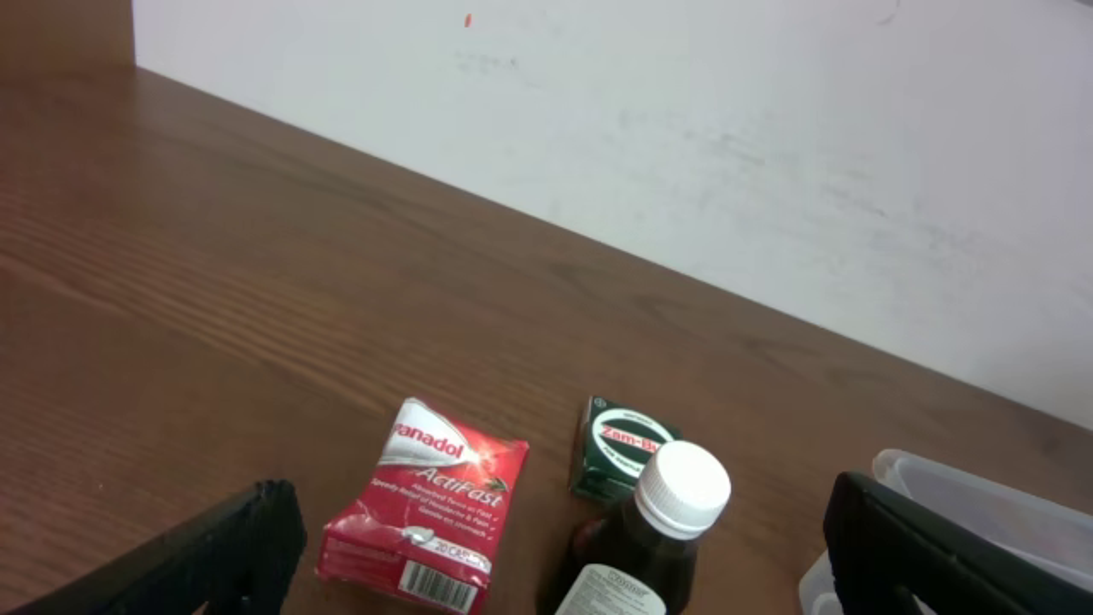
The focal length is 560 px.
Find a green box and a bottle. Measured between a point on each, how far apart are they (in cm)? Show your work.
Green box: pixel (620, 434), depth ≈ 33.5 cm
Bottle: pixel (624, 574), depth ≈ 20.7 cm
Difference in the image plane ≈ 2.8 cm
Depth difference = 33.5 - 20.7 = 12.8 cm
Distance = sqrt(difference in the image plane^2 + depth difference^2) = sqrt(2.8^2 + 12.8^2) = 13.1 cm
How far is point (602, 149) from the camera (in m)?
0.58
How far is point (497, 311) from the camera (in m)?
0.45
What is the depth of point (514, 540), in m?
0.28
